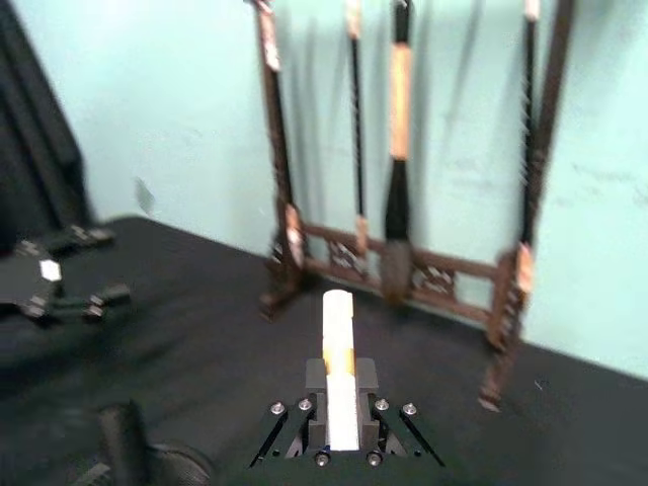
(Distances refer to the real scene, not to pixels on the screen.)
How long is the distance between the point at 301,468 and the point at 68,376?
40.0 cm

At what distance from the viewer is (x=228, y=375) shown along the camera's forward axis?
0.395 meters

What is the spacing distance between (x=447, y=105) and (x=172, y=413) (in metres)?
0.369

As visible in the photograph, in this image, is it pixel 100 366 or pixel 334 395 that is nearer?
pixel 334 395

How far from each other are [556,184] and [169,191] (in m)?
0.599

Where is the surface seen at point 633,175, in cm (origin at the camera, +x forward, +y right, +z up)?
(28.9, 22.9, 5.0)

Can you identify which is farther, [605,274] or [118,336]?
[118,336]

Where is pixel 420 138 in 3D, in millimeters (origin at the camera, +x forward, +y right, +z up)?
(379, 94, 100)

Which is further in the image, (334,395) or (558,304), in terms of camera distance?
(558,304)

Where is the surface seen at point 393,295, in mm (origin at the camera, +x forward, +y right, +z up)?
(371, 67, -48)

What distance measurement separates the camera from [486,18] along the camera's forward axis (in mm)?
308

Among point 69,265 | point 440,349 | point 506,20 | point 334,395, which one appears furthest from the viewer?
point 69,265

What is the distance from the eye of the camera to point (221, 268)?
0.583m

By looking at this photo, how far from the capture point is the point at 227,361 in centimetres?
41.2

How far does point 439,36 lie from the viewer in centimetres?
33.3

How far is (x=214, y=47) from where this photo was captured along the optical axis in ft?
1.665

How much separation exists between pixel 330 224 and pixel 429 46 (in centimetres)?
23.1

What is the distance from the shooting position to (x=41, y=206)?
2.742 ft

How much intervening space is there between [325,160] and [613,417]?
1.179 feet

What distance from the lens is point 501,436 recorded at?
308 millimetres

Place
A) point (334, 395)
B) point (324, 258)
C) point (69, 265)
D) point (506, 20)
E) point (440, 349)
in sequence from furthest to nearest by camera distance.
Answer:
point (69, 265) > point (324, 258) > point (440, 349) > point (506, 20) > point (334, 395)

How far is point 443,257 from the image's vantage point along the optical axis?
0.356 metres

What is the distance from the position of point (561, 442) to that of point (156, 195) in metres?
0.700
